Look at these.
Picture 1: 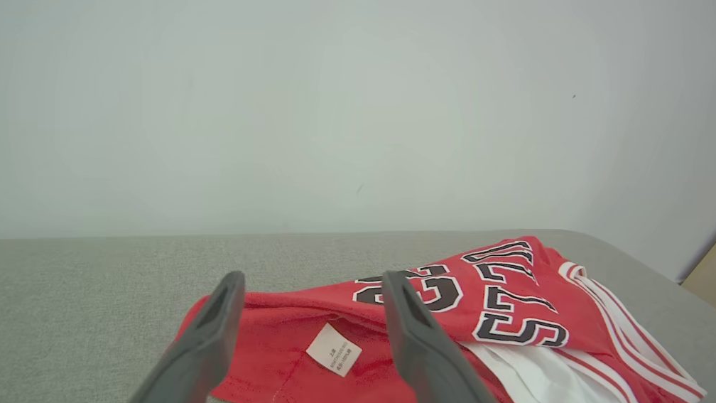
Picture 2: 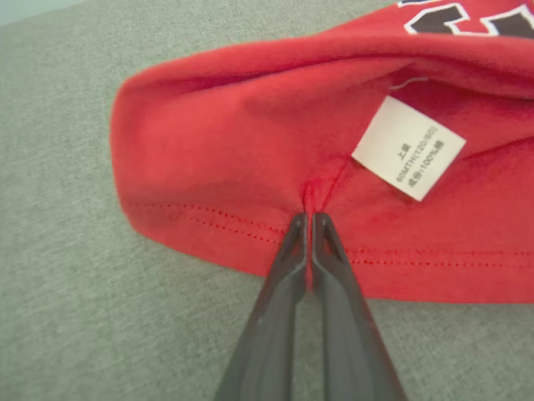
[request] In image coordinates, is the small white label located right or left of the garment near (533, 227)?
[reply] Left.
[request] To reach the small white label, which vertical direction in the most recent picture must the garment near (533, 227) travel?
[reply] Up.
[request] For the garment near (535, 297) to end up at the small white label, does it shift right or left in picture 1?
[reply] Left.
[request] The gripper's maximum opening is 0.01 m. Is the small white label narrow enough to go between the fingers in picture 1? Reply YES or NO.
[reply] NO.
